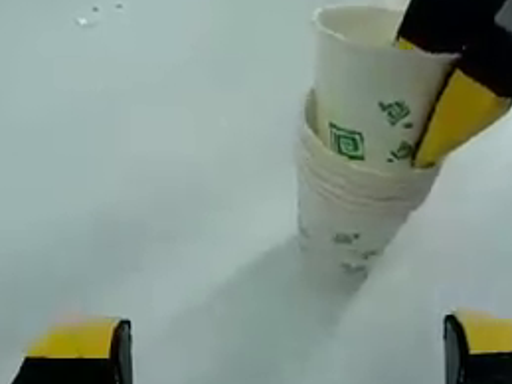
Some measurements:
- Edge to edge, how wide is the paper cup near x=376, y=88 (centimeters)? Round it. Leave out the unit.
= 6
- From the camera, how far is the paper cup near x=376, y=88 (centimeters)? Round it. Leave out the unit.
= 17
